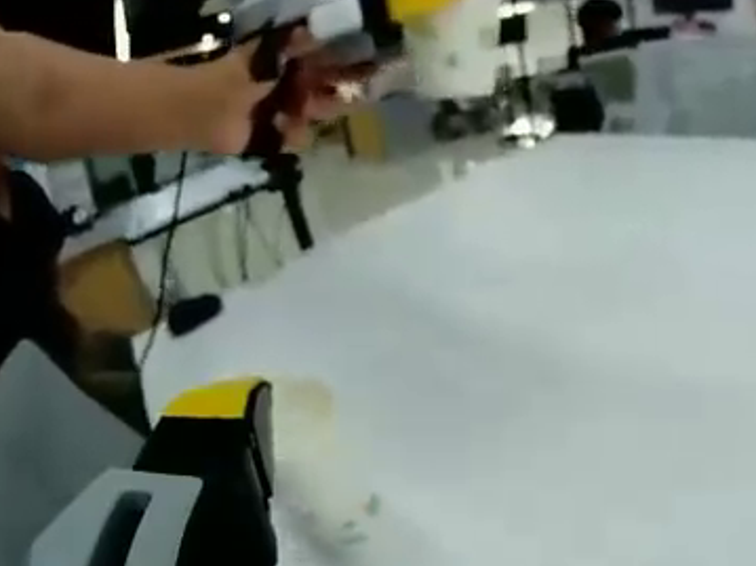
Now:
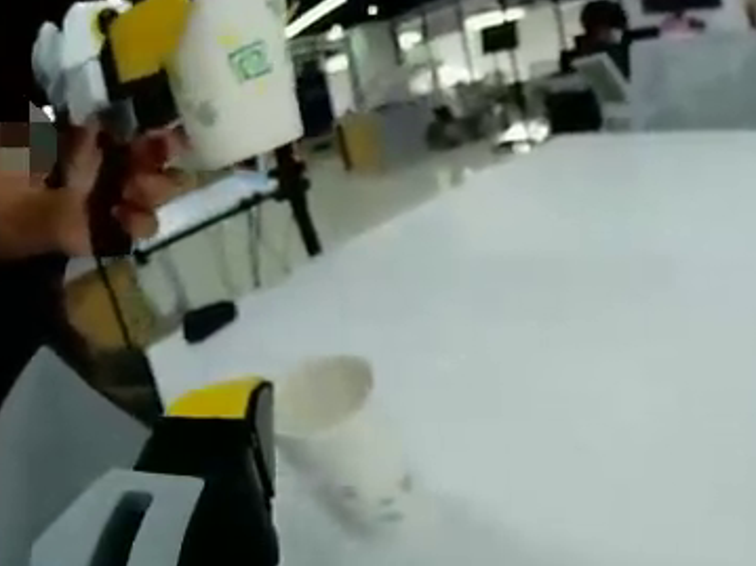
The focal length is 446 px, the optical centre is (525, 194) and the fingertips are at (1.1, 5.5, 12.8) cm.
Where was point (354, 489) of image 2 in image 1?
[316, 512]
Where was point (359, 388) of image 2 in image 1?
[320, 413]
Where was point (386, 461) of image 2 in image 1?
[347, 487]
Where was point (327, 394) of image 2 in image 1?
[293, 413]
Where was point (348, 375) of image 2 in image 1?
[311, 399]
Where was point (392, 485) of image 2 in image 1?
[355, 508]
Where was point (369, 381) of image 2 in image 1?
[329, 408]
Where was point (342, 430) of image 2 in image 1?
[304, 453]
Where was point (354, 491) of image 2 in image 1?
[316, 514]
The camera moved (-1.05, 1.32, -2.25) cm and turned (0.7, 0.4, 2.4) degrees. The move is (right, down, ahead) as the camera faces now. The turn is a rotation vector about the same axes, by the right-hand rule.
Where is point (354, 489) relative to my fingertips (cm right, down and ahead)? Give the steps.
Match in image 1: (316, 512)
Lens distortion: too large to triangulate
Depth ~ 19.4 cm
Right of the camera ~ -9.5 cm
Down from the camera ~ 16.4 cm
Offset = (right, down, depth) - fingertips = (-9.5, 16.4, 19.4) - (1.1, 5.5, 12.8) = (-10.6, 10.9, 6.6) cm
Between the fingers? no
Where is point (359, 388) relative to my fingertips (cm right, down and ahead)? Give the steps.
Match in image 1: (320, 413)
Lens distortion: too large to triangulate
Depth ~ 22.8 cm
Right of the camera ~ -9.7 cm
Down from the camera ~ 11.3 cm
Offset = (right, down, depth) - fingertips = (-9.7, 11.3, 22.8) - (1.1, 5.5, 12.8) = (-10.8, 5.8, 10.0) cm
Between the fingers? no
